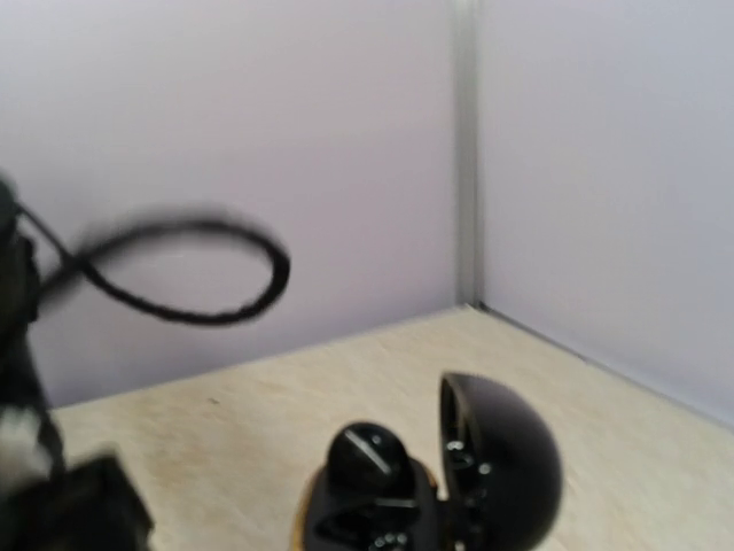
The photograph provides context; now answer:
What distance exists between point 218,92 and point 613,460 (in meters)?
0.681

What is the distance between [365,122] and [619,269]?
0.440 metres

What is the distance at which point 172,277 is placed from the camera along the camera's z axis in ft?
2.703

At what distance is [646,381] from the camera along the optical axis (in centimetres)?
74.0

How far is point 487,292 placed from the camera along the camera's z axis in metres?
1.048

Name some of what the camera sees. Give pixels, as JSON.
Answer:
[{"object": "case", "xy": [390, 512]}]

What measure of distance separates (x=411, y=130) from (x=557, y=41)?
276 millimetres

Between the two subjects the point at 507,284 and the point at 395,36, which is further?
the point at 507,284

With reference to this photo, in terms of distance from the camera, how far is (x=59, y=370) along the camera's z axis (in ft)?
2.565

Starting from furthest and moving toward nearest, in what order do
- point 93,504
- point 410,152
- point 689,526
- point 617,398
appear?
point 410,152, point 617,398, point 689,526, point 93,504

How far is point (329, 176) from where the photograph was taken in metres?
0.898

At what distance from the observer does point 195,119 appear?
0.782 metres

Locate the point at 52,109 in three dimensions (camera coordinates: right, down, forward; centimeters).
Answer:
(-40.1, -21.6, 69.1)

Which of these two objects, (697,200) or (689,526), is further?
(697,200)

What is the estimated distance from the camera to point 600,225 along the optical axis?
77.4 centimetres

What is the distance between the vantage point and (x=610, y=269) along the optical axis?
2.534ft

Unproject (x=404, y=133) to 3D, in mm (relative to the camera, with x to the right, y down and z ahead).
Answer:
(70, -232, 939)

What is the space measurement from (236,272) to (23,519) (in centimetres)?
69.8
